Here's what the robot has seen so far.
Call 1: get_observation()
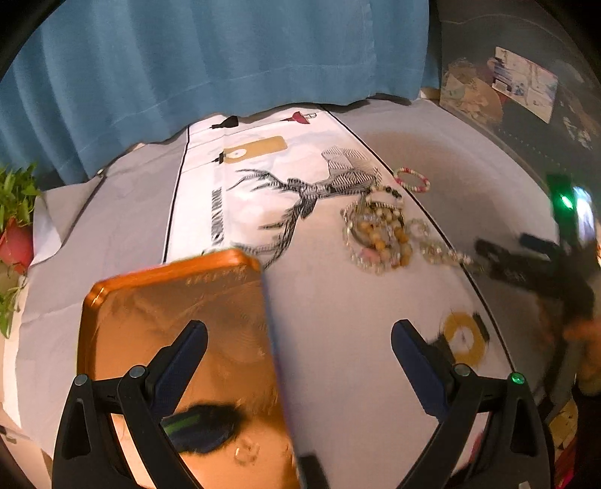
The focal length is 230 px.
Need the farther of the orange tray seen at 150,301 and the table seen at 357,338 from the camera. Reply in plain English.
The orange tray sits farther back.
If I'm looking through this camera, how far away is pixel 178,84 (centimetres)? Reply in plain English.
Looks like 35.2 centimeters.
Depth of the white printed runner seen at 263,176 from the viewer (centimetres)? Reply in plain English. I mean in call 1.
31.6 centimeters from the camera.
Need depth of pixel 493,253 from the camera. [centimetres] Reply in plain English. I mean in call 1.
Depth: 20.7 centimeters.
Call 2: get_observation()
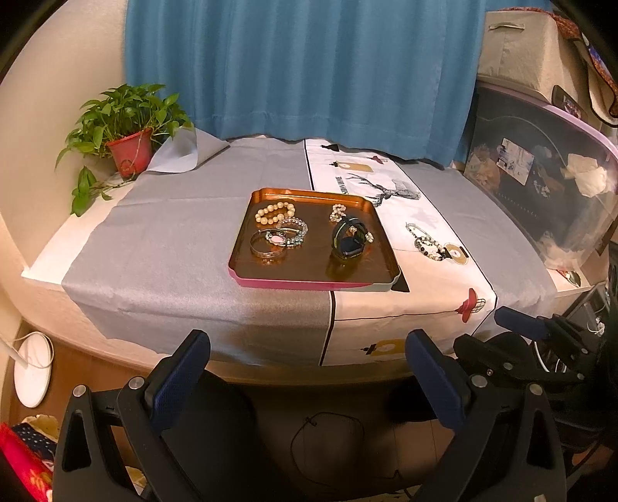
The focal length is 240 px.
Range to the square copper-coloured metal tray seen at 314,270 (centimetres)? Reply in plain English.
Its depth is about 35.3 centimeters.
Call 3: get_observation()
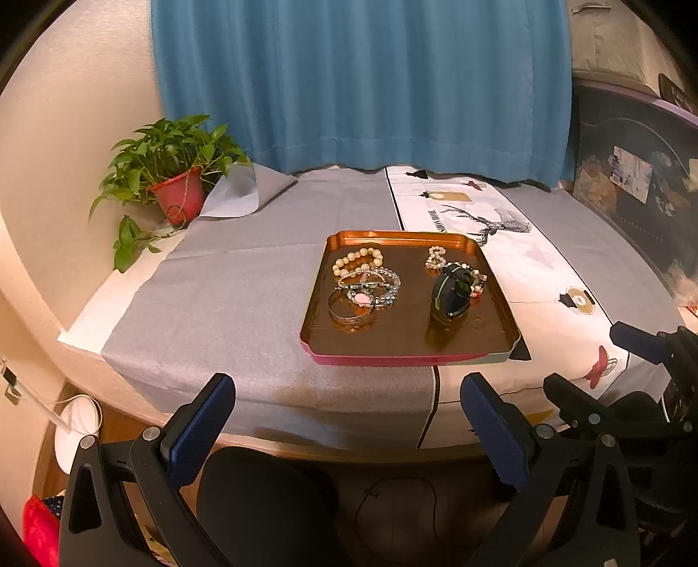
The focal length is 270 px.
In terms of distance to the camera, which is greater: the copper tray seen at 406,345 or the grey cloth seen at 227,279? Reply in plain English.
Farther: the grey cloth
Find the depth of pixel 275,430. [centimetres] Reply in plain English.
The depth is 33.8 centimeters.
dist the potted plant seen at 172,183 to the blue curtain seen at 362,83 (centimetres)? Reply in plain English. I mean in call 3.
I'd say 54.2 centimeters.
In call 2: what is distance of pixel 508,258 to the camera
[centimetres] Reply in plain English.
Maybe 42.9 centimeters.
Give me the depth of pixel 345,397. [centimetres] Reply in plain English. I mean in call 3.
The camera is 26.2 centimeters from pixel 345,397.
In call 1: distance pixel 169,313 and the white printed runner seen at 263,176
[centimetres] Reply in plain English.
Roughly 22.0 centimeters.
